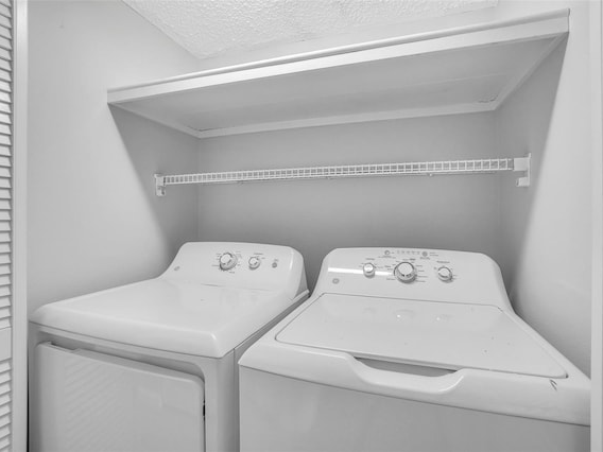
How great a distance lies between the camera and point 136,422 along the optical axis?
821 millimetres

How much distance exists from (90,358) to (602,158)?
1.29 meters

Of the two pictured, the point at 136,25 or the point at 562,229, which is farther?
the point at 136,25

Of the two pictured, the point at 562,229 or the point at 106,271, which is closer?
the point at 562,229

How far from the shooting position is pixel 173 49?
1.74 metres

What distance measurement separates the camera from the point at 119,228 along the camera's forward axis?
56.4 inches

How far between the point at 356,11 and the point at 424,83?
1.93 ft

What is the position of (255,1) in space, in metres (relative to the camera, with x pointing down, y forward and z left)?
(-1.03, 1.38, 0.21)

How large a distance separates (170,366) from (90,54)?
1320 millimetres

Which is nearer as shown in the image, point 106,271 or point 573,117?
point 573,117

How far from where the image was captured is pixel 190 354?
30.6 inches

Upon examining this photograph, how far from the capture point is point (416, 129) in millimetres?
1529

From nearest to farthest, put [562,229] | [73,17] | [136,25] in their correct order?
1. [562,229]
2. [73,17]
3. [136,25]

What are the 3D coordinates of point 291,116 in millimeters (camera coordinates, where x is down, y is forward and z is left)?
(-605, 1643, 52)

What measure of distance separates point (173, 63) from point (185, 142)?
0.44 m

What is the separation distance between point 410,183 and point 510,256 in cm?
57

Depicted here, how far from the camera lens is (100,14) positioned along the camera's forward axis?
1.34 meters

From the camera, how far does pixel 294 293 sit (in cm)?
128

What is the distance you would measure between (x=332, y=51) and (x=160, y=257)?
134 cm

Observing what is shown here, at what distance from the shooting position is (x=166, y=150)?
5.63ft

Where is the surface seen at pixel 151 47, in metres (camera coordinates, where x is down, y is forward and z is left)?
(-0.94, 1.59, 0.79)

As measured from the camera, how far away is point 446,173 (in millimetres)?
1354

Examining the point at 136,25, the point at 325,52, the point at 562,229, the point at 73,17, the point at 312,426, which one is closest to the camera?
the point at 312,426
